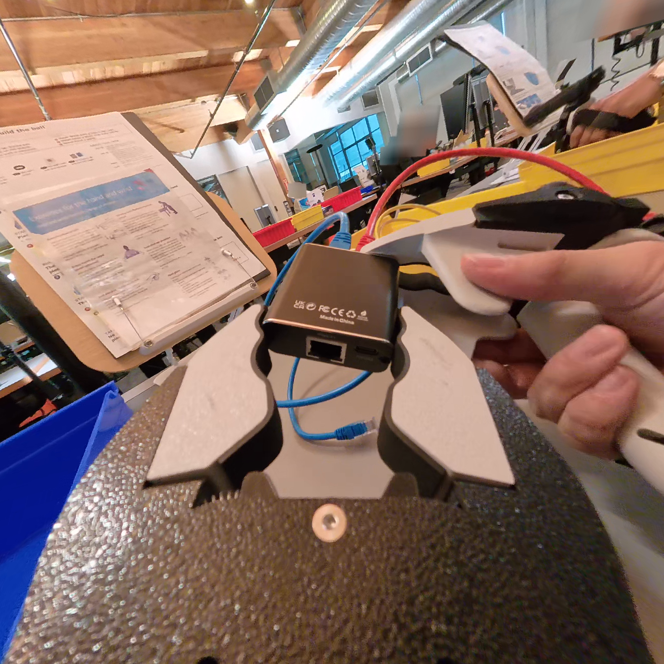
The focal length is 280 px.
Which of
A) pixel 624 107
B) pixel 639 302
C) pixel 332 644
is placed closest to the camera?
pixel 332 644

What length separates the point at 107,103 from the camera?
4057 mm

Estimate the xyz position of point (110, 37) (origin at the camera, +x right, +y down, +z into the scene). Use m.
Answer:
(-2.483, -3.306, 3.128)

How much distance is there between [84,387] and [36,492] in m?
0.533

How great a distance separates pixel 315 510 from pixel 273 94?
6.092m

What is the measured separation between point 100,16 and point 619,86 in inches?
257.02

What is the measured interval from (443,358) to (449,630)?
67 millimetres

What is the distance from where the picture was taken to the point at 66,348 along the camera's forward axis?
2.254 feet

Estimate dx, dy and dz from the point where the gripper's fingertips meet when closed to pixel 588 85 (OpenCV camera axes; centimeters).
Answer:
(58.9, -55.6, 49.7)

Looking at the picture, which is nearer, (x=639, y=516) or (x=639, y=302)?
(x=639, y=302)

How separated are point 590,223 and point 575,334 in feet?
0.165

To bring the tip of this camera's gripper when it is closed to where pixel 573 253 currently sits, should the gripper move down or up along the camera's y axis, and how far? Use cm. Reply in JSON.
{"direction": "up", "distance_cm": 1.9}

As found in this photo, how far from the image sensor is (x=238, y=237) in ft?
1.785

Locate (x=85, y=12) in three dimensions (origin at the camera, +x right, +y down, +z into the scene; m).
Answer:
(-2.603, -3.378, 2.947)

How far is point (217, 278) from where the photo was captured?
495 mm

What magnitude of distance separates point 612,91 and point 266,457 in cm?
625.1

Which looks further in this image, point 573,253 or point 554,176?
point 554,176

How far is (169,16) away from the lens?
3393 millimetres

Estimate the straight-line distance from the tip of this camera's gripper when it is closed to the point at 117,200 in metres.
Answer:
0.532

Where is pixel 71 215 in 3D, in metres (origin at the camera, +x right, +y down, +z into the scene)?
(-0.408, -0.183, 0.436)

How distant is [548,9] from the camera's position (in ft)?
16.317

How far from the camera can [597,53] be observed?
4.387 metres

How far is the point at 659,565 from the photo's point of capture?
0.405ft

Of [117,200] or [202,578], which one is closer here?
[202,578]

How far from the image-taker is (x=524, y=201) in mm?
124

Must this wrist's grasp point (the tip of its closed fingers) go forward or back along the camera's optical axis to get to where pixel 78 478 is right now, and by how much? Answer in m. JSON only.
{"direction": "forward", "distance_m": 0.025}

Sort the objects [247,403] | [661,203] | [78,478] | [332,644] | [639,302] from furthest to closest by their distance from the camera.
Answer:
[661,203], [78,478], [639,302], [247,403], [332,644]
